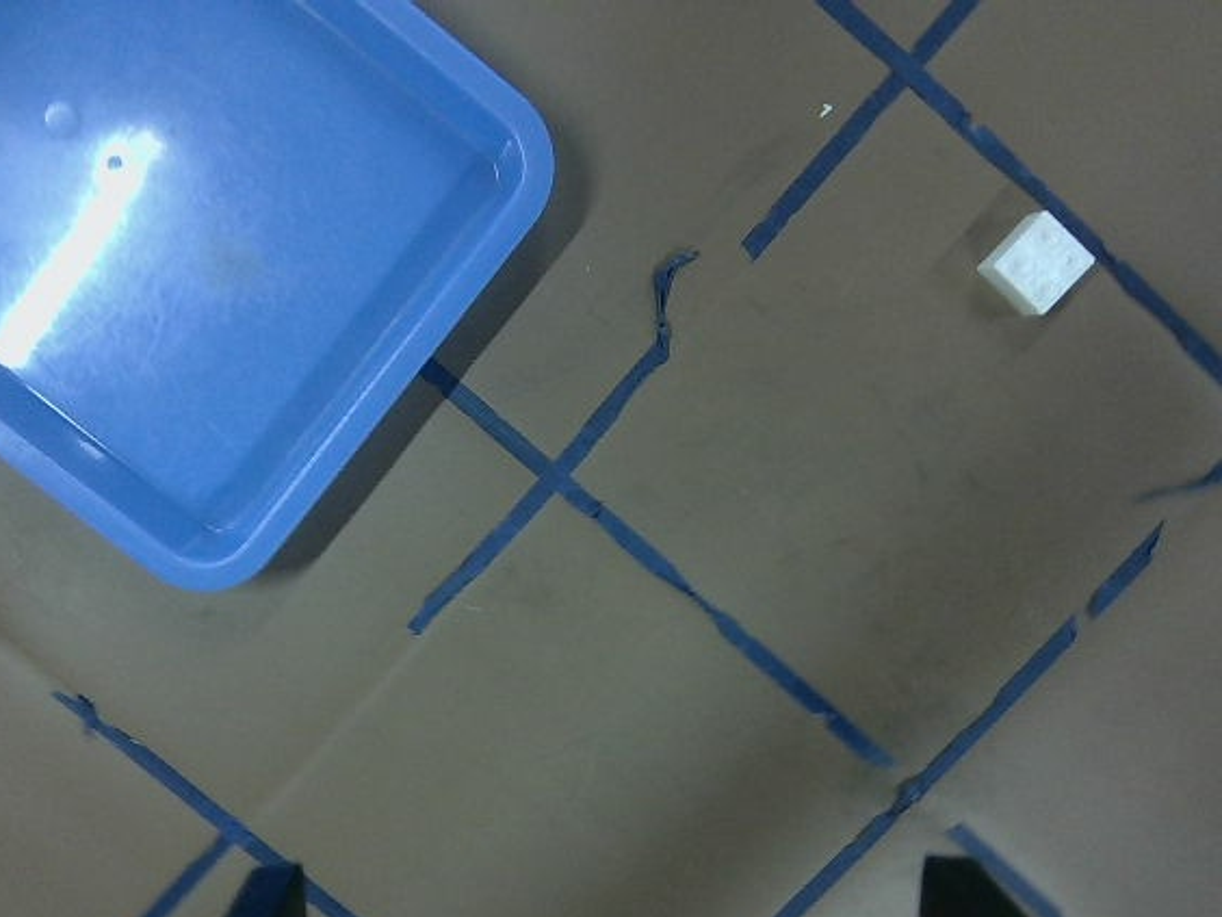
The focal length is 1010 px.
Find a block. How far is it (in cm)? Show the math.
Location: (1041, 261)
Endpoints: (1007, 236), (1065, 294)
Span in the image = √((1065 - 1007)² + (294 - 236)²) = 82 px
True span ≈ 3.6 cm
Depth = focal length · true span / span in the image = 1010 · 3.6 / 82 = 44.3 cm
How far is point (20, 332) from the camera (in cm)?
47.0
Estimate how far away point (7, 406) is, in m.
0.46
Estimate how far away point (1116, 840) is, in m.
0.50
